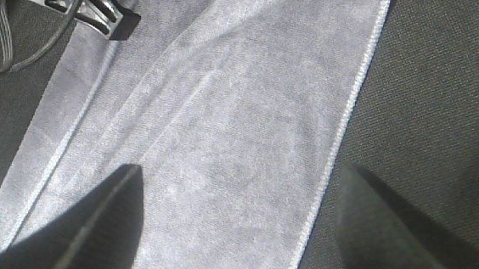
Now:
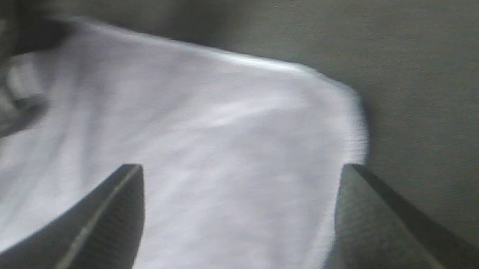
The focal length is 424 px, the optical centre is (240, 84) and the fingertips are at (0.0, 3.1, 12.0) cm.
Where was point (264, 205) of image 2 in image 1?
[289, 89]
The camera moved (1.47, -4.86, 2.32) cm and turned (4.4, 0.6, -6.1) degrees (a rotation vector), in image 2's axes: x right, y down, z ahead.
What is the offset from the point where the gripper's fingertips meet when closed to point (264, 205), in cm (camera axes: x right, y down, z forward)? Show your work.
Same point in image 1: (289, 89)
Lens distortion: small
Without the rotation = (289, 89) rotated by (-4.4, -0.6, 6.1) degrees = (282, 127)
Shift in y = 127 - 205 = -78 px
Pixels from centre = 127 - 84 = 43 px
Depth = (focal length * move down - pixels from centre * move ahead) / shift = (424 * (-4.86) - 43 * 2.32) / (-78) = (-2060.64 - 99.76) / (-78) = -2160.4 / (-78) = 27.7 cm
Right of the camera = (x - centre x) * depth / focal length = (264 - 240) * 27.7 / 424 = 1.6 cm
Down from the camera = (y - centre y) * depth / focal length = (205 - 84) * 27.7 / 424 = 7.9 cm
Offset = (right, down, depth) - fingertips = (1.6, 7.9, 27.7) - (0.0, 3.1, 12.0) = (1.6, 4.8, 15.7) cm
Between the fingers? no
